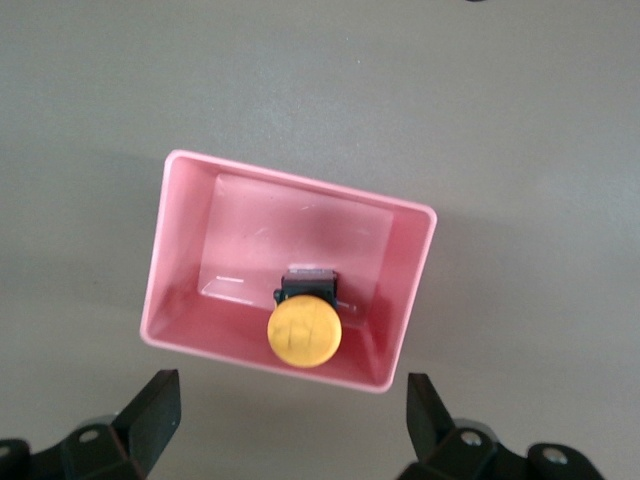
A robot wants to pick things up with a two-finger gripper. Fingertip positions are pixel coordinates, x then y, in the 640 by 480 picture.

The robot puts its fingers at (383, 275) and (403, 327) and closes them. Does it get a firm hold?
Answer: No

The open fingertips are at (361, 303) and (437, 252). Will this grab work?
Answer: No

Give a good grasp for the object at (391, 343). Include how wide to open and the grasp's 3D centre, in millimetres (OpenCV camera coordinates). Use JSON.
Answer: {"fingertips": [[316, 220], [371, 157]], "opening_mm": 50, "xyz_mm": [12, -31, 233]}

